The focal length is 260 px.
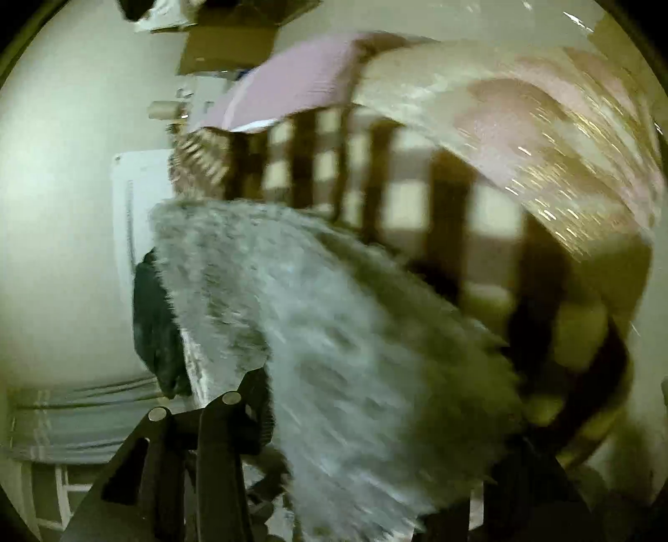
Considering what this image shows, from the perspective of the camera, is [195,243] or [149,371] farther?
[149,371]

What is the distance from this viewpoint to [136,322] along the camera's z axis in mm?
1272

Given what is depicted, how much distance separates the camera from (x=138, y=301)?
1.251 m

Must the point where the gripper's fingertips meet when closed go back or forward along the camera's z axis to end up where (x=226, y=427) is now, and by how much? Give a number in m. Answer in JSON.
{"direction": "back", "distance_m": 0.066}

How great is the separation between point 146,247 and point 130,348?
93.6cm

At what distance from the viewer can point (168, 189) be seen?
135.2 cm

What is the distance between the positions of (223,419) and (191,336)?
0.098 m

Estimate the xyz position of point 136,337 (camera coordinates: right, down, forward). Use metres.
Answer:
(-1.281, 0.349, 1.294)

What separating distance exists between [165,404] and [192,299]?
2.274 meters

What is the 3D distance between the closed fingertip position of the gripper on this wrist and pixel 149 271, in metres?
1.642

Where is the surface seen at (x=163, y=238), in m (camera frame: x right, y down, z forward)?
(-0.112, -0.030, 0.142)

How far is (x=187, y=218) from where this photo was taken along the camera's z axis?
5.27 inches

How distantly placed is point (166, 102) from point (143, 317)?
1.389 meters

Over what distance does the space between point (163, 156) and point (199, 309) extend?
1.740 m

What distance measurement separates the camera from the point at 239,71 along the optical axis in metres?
1.072

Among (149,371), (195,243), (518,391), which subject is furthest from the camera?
(149,371)

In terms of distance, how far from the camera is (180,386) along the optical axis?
1.232m

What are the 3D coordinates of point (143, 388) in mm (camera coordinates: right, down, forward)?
(-1692, 941, 1703)

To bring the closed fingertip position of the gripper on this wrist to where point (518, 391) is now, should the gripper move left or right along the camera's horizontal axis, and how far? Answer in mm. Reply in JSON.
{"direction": "right", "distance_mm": 51}

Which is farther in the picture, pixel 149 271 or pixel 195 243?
pixel 149 271

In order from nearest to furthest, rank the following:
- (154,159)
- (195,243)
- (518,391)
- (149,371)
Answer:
(518,391) → (195,243) → (154,159) → (149,371)

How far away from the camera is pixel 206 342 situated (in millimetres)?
141

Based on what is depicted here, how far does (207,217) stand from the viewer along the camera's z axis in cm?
12.7

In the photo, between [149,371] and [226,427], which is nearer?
[226,427]

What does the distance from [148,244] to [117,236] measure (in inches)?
10.28

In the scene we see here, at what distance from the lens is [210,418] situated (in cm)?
6.7

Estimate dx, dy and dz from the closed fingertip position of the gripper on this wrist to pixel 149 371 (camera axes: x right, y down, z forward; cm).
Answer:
(-165.1, 75.6, 166.1)
